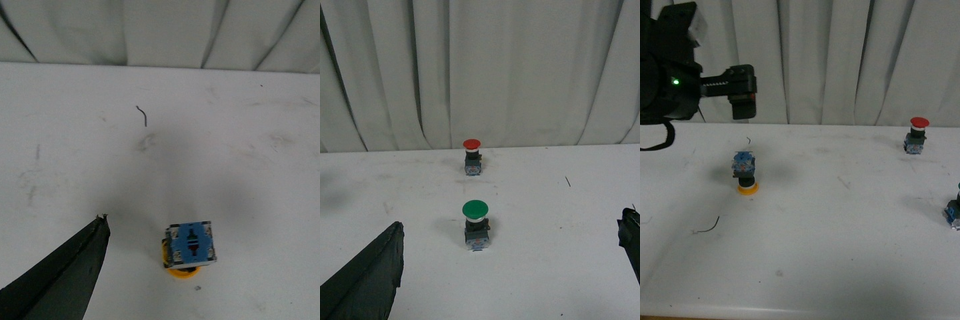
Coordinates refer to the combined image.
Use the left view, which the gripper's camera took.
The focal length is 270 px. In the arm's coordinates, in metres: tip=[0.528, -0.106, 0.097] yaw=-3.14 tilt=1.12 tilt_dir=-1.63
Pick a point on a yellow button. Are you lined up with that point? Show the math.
Yellow button: at (190, 246)
Spot straight below the gripper: (171, 290)
Error right in the image ≈ 0.006 m
Error up in the image ≈ 0.019 m
Image right, in the arm's axes = (cos(yaw), sin(yaw)) = (cos(-3.14), sin(-3.14)) = (-1.000, -0.002)
Image up, in the arm's axes = (-sin(yaw), cos(yaw)) = (0.002, -1.000)
Move = error right × image right + error up × image up = 0.006 × (-1.000, -0.002) + 0.019 × (0.002, -1.000) = (-0.006, -0.019) m
Goal = tip + move = (0.528, -0.106) + (-0.006, -0.019) = (0.522, -0.125) m
Distance to move = √((-0.006)² + (-0.019)²) = 0.01992 m
Lined up (within 0.02 m)? 0.01992 < 0.02, so yes
